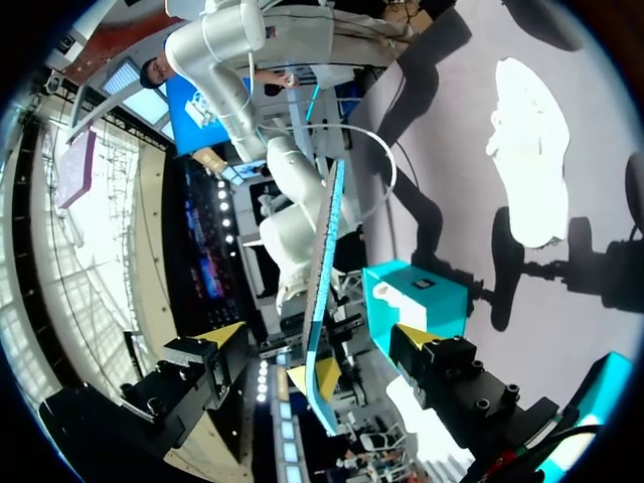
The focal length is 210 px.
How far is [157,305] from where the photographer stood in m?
4.260

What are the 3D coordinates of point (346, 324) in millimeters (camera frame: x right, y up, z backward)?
(33, -96, -247)

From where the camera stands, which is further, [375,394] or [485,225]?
[375,394]

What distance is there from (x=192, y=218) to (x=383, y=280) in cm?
615.1

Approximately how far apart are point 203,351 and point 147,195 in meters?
6.223

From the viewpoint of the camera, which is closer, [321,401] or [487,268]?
[321,401]

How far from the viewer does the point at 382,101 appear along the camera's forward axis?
0.565 metres

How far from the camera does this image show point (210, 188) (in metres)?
5.409

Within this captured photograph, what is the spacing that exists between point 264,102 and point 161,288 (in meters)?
5.150

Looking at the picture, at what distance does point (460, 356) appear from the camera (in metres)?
0.061

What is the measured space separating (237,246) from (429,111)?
5974 millimetres

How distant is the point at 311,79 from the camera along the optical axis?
2.581 meters

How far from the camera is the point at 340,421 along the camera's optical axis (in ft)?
13.958

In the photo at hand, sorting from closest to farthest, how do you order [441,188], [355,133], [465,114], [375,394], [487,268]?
1. [465,114]
2. [487,268]
3. [441,188]
4. [355,133]
5. [375,394]

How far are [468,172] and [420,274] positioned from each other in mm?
327

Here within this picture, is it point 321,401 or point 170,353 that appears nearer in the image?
point 170,353

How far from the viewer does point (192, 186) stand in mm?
5229

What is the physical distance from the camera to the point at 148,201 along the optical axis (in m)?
4.194

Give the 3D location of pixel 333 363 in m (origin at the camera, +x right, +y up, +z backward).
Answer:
(0.012, -0.107, -0.173)

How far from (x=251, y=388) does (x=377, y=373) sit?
456.6 cm

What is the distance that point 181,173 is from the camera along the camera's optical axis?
16.632ft

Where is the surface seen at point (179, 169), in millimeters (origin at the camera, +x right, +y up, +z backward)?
(-4167, 2278, -5035)

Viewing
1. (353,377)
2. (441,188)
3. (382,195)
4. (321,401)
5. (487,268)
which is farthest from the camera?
(353,377)
